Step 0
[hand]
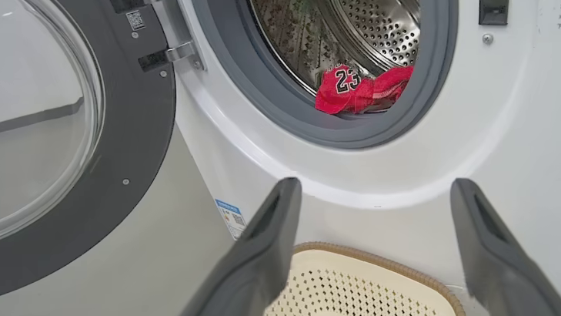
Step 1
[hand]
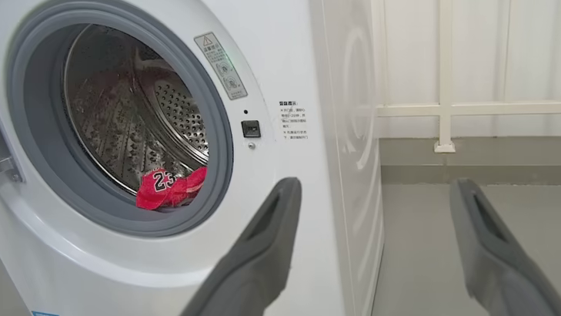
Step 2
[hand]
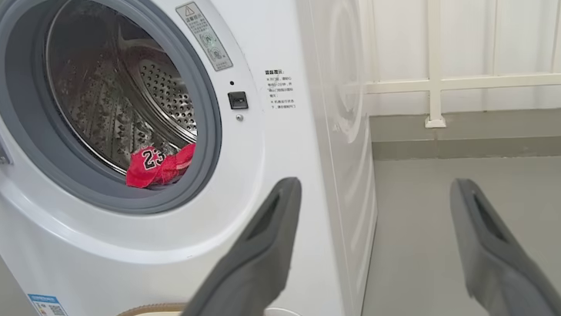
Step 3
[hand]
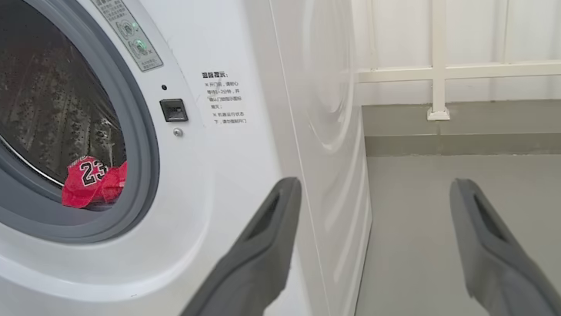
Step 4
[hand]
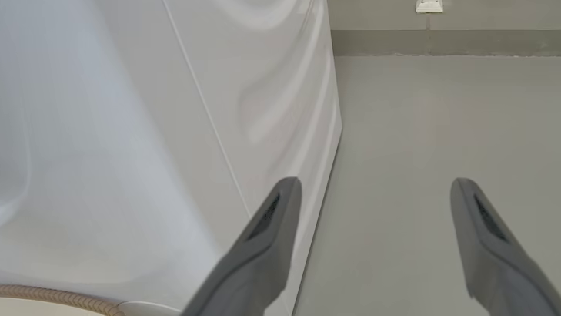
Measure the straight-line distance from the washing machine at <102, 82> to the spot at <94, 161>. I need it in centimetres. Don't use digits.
seven centimetres
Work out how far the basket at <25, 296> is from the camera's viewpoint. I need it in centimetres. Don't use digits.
forty-six centimetres
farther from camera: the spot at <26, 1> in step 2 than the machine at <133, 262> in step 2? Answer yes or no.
no
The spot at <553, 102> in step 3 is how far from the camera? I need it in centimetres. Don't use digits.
one hundred twenty centimetres
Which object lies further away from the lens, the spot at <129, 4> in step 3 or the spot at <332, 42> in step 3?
the spot at <332, 42> in step 3
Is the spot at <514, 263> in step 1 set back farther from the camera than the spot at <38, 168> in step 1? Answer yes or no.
no
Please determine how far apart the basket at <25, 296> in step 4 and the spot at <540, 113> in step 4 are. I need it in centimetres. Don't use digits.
ninety-one centimetres
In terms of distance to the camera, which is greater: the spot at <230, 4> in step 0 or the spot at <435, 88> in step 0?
the spot at <230, 4> in step 0
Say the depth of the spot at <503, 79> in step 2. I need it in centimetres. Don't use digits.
one hundred twenty-five centimetres
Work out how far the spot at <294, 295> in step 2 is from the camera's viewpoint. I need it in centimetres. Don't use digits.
sixty-one centimetres
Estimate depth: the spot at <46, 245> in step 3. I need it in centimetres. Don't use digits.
fifty-seven centimetres
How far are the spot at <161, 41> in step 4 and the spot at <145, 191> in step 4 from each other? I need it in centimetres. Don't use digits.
ten centimetres
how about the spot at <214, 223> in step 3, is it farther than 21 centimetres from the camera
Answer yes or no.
yes
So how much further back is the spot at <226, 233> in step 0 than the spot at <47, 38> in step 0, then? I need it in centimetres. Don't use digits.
forty-four centimetres
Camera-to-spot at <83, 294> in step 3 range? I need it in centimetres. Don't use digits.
fifty-seven centimetres
